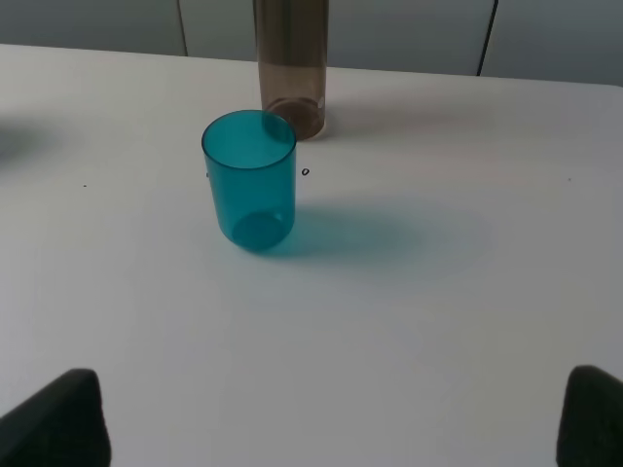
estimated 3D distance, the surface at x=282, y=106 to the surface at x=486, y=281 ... 25.0 centimetres
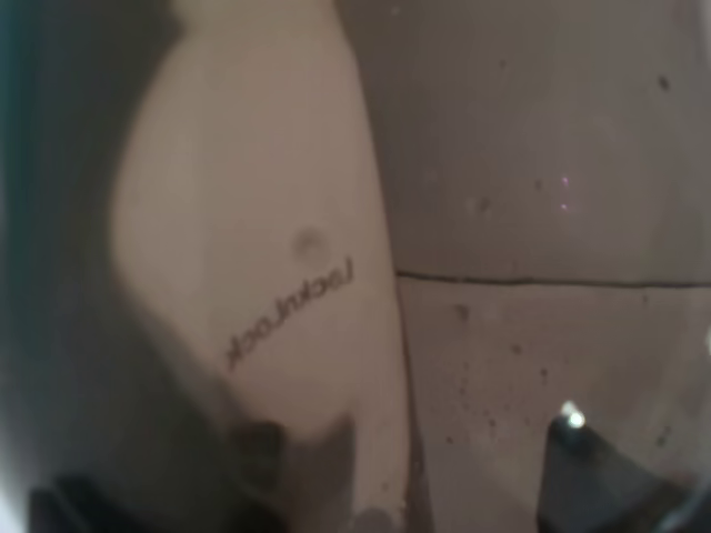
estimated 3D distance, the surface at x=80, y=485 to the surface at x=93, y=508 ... 0.6 centimetres
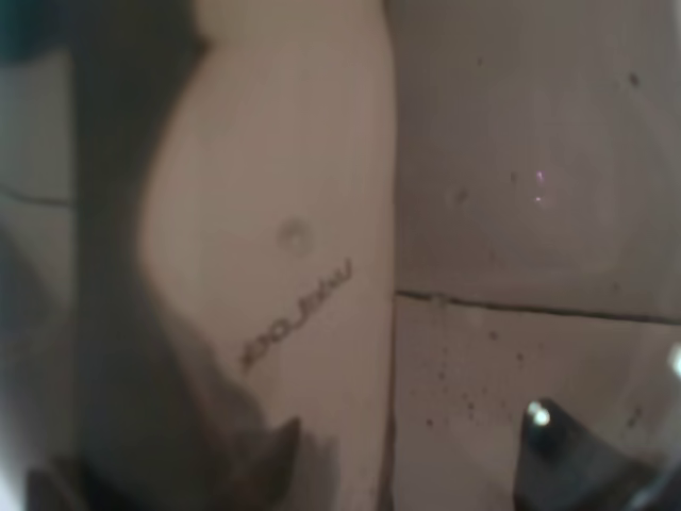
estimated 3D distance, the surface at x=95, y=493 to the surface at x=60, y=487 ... 0.5 centimetres
